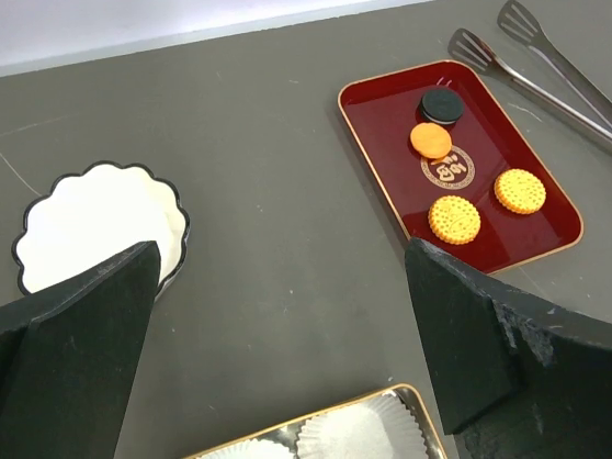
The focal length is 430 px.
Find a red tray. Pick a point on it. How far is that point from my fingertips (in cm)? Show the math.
Where the fingertips would meet: pixel (280, 251), depth ≈ 14.9 cm
Red tray: pixel (380, 104), depth ≈ 47.6 cm
Forward = object depth - fingertip depth = 47.6 - 14.9 = 32.7 cm
Right of the fingertips ≈ 11.3 cm
Down from the fingertips ≈ -12.0 cm
Straight-line distance = √(forward² + right² + down²) = √(32.7² + 11.3² + (-12.0)²) = 36.6 cm
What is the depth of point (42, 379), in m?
0.080
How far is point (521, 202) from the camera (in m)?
0.410
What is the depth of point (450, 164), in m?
0.442
